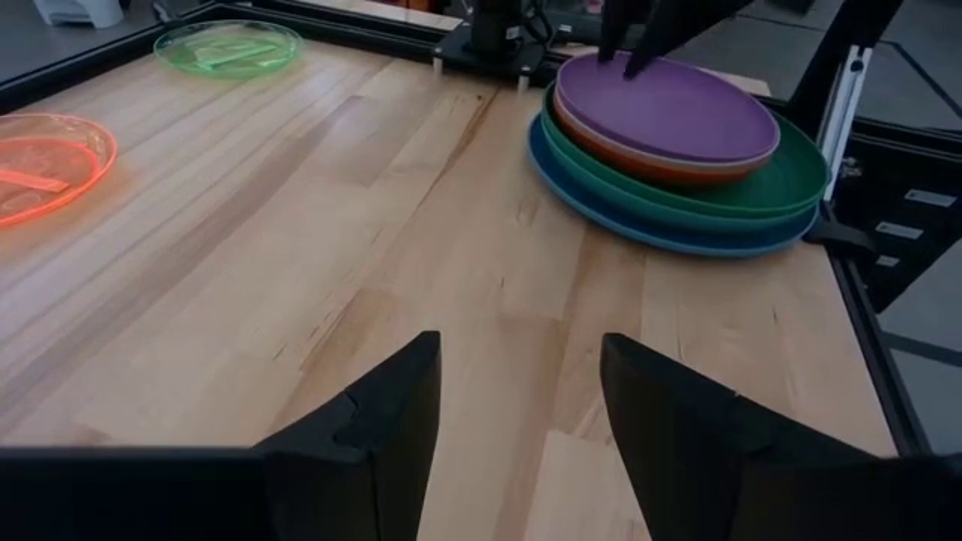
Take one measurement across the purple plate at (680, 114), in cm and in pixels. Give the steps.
Real size ≈ 18.3 cm
Edge pixels: (558, 81), (778, 136)
Size in pixels = √((778 − 558)² + (136 − 81)²) = 227 px
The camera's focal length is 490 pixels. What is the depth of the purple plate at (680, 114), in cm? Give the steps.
Depth = focal length × real size / size in pixels = 490 × 18.3 / 227 = 39.5 cm
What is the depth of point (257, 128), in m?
0.463
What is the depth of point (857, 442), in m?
0.279
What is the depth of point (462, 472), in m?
0.243
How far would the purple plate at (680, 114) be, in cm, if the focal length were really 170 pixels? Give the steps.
Depth = focal length × real size / size in pixels = 170 × 18.3 / 227 = 13.7 cm
